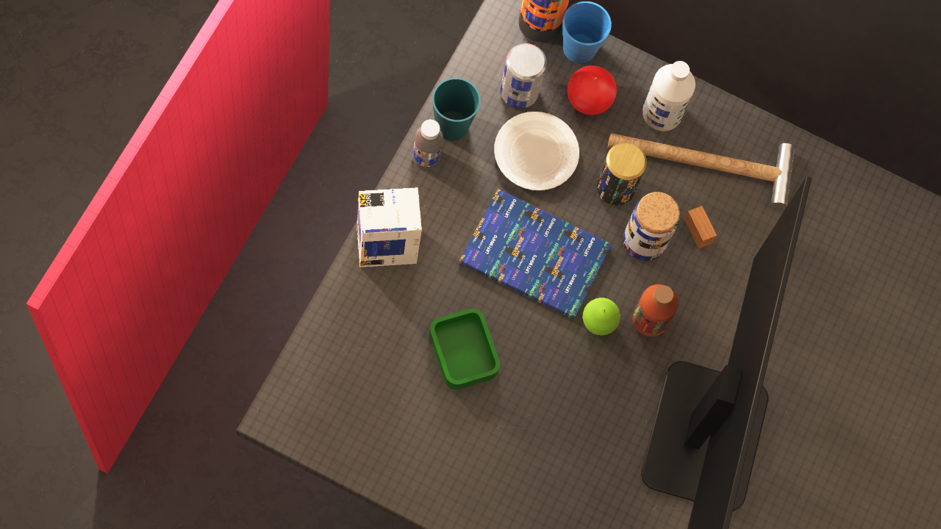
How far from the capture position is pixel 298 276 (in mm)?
4028

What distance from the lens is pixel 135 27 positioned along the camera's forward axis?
4.196 m

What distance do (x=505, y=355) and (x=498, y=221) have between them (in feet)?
0.751

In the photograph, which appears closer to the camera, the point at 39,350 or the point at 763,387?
the point at 763,387

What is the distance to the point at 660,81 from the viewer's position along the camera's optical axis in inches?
122.54

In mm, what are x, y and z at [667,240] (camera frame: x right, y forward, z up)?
(318, 3068, 39)

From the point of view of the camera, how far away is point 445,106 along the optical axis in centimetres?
318.3

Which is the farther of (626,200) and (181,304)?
(181,304)

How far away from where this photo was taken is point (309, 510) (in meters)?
3.860

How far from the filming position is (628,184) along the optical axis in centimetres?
307.9

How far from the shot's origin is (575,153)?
318.2 cm

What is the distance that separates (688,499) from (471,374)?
398mm

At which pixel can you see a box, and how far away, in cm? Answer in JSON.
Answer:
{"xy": [388, 227], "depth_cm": 296.0}

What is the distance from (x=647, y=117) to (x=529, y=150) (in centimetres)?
21.0

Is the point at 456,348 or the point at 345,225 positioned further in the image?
the point at 345,225

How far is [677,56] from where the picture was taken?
3.734m

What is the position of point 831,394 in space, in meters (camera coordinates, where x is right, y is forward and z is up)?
(0.589, 3.089, -0.213)

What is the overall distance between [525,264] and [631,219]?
19.0 centimetres

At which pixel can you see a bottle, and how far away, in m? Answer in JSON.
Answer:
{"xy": [669, 96], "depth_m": 3.111}
